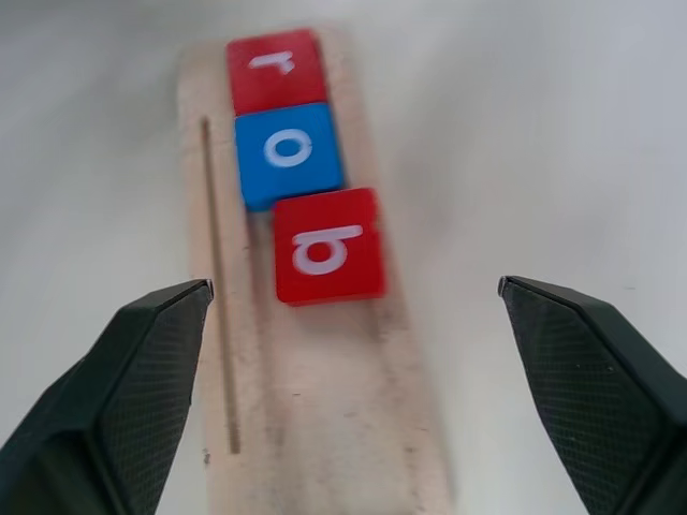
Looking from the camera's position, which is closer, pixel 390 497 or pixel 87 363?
pixel 87 363

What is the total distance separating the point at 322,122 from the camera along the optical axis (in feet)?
0.441

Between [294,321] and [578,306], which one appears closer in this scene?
[578,306]

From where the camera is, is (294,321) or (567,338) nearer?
(567,338)

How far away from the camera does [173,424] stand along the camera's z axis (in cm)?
8.1

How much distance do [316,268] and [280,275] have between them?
10mm

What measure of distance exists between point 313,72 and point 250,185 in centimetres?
4.6

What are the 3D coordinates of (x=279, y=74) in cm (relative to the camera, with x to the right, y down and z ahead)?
(-1.9, -6.2, 14.2)

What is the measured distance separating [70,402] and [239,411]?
0.210ft

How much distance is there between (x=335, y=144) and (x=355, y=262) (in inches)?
1.63

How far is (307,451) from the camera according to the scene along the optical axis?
115 millimetres

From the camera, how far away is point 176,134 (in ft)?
0.485

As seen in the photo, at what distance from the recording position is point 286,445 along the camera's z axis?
11.6cm

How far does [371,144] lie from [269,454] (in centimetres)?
10.0

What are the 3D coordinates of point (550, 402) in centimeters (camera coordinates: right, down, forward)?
(4.1, 2.8, 8.2)

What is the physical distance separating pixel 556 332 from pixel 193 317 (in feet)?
0.246

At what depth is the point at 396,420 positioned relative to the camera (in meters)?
0.115

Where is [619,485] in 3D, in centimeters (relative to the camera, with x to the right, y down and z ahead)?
(4.3, 3.4, 6.3)

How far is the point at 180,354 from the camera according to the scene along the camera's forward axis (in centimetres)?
8.5

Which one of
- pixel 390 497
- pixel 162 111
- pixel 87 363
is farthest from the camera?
pixel 162 111

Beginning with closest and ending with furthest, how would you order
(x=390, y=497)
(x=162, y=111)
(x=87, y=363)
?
(x=87, y=363) → (x=390, y=497) → (x=162, y=111)

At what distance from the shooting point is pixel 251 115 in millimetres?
138

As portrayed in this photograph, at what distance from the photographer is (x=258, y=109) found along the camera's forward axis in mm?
139
